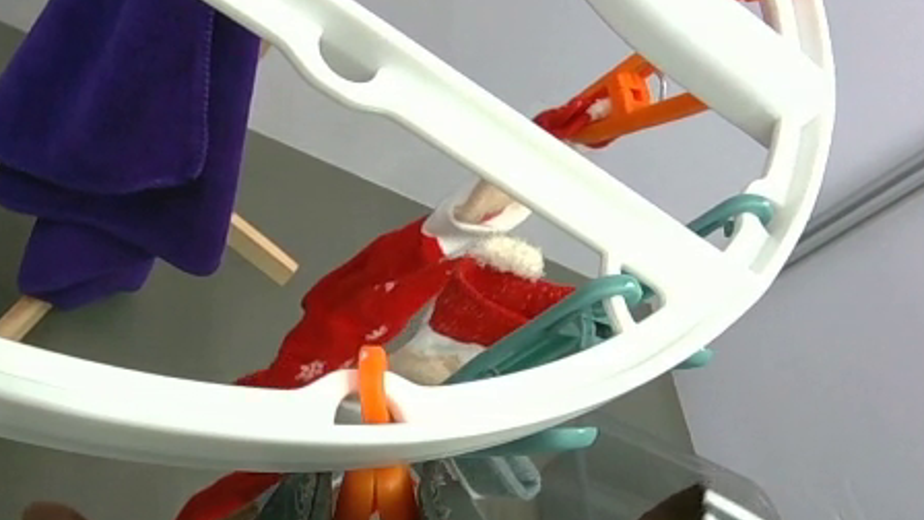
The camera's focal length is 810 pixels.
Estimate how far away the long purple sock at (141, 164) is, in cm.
39.7
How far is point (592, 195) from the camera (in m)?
0.147
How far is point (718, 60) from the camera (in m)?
0.188
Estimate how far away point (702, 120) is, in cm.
84.4
